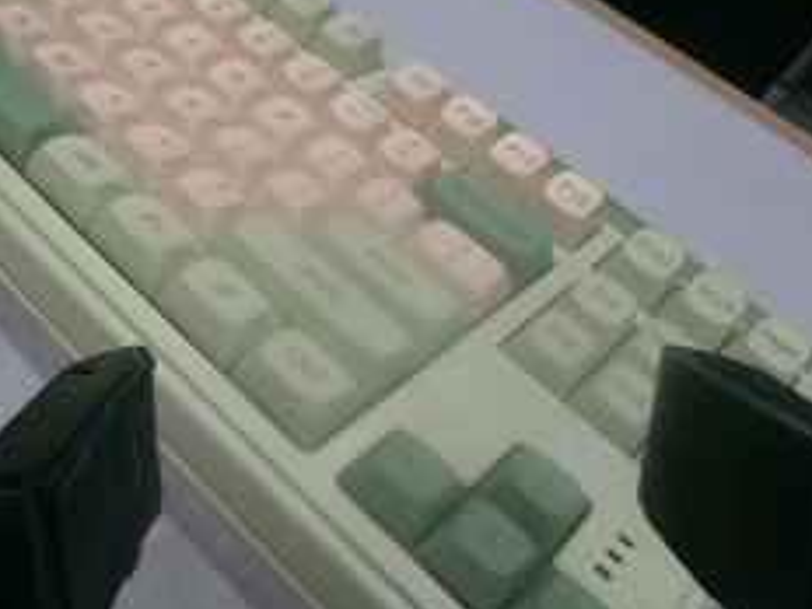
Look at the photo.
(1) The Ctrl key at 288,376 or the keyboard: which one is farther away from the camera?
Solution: keyboard
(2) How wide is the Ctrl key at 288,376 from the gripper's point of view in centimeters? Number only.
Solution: 2.2
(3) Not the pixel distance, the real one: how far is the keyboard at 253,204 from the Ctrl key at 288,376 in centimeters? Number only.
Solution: 5.5
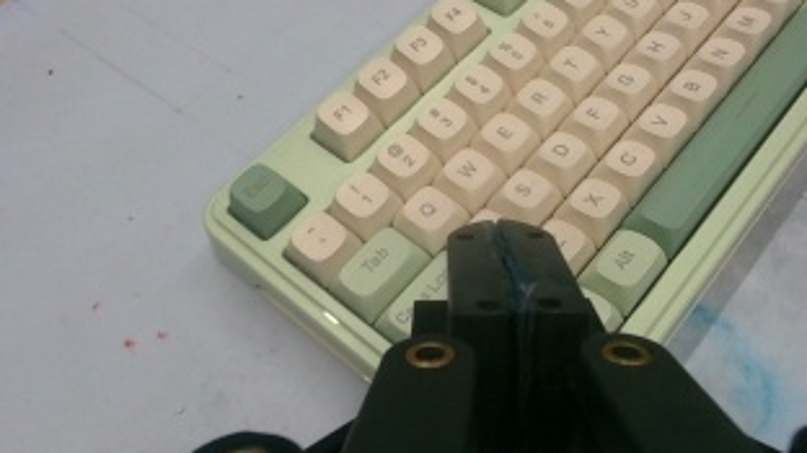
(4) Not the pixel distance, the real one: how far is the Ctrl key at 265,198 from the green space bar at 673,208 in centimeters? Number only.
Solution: 12.4
